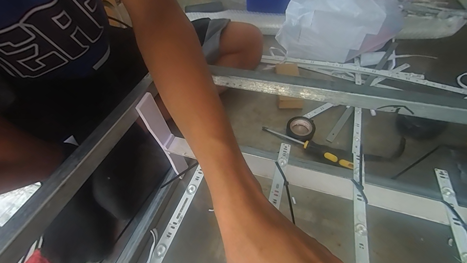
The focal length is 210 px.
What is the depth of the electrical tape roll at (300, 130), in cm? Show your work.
Edge pixels: (285, 128), (315, 128)
Real span across the line of sight ≈ 6.6 cm
Span in the image = 315 - 285 = 30 px
Depth = focal length · real span / span in the image = 210 · 6.6 / 30 = 46.2 cm
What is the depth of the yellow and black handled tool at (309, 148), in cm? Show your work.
Edge pixels: (263, 126), (353, 164)
Real span across the line of sight ≈ 20.1 cm
Span in the image = √((353 - 263)² + (164 - 126)²) = 98 px
Depth = focal length · real span / span in the image = 210 · 20.1 / 98 = 43.1 cm
